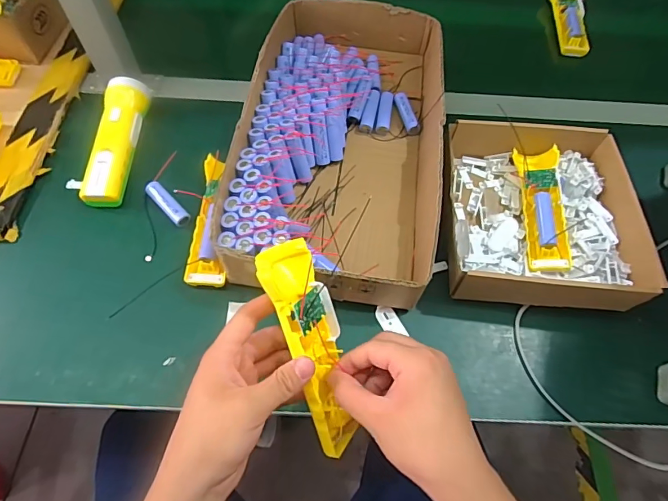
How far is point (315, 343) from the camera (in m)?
0.321
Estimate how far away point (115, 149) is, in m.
0.530
